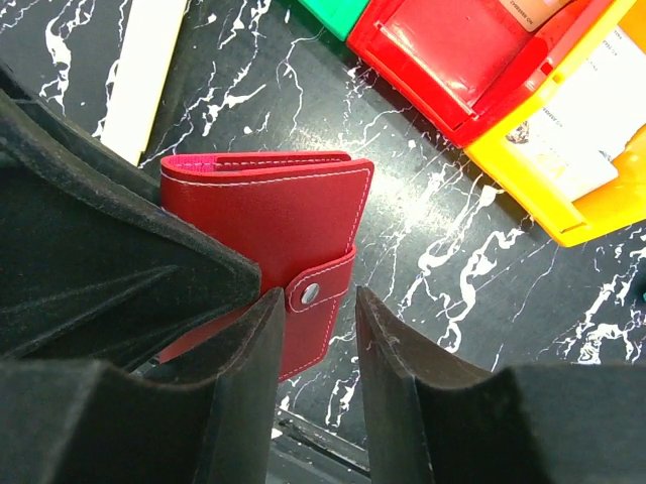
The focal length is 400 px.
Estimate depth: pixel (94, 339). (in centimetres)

10.0 centimetres

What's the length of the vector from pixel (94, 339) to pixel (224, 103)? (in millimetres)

260 millimetres

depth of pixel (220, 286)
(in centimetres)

12.0 centimetres

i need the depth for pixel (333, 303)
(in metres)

0.171 metres

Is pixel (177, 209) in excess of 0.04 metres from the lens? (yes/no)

Yes

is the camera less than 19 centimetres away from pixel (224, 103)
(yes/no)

No

